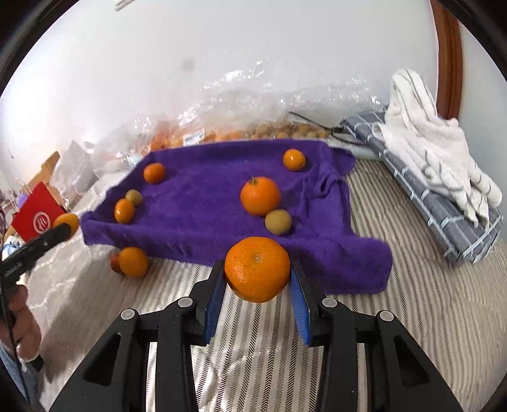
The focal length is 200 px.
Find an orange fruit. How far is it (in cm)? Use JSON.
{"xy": [257, 265], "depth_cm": 10.1}
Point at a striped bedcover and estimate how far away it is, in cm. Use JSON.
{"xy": [256, 365], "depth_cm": 10.9}
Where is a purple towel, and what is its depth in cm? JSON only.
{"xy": [190, 216], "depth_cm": 23.1}
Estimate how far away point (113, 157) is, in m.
0.392
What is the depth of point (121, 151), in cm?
38.5
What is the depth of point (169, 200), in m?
0.262
